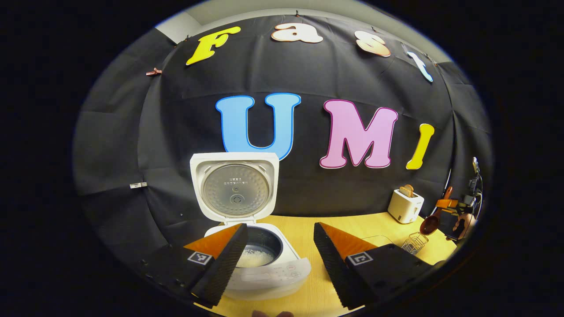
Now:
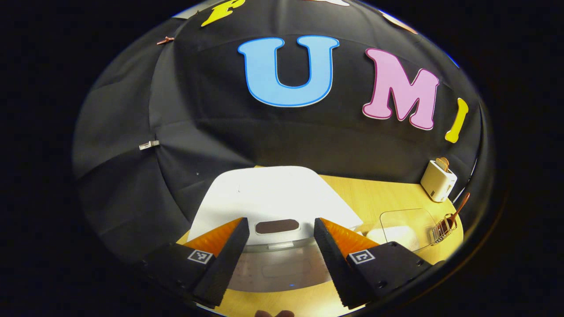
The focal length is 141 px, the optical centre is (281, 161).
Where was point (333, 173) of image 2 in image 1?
[302, 214]
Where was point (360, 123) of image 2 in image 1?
[319, 173]
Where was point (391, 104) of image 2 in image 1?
[345, 153]
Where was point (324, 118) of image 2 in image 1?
[287, 172]
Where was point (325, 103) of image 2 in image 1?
[288, 159]
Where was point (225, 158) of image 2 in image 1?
hidden
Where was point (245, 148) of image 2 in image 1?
hidden
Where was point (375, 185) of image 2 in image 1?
[341, 220]
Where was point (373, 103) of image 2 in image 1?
[329, 156]
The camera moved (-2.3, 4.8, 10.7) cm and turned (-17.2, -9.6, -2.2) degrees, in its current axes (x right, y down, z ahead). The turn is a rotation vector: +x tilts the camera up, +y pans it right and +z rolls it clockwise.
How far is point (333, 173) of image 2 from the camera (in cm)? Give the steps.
In image 1: (302, 214)
Lens distortion: too large to triangulate
Depth by eye ~ 59.6 cm
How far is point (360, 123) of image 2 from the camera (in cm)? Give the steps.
In image 1: (319, 173)
Lens distortion: too large to triangulate
Depth by eye ~ 41.2 cm
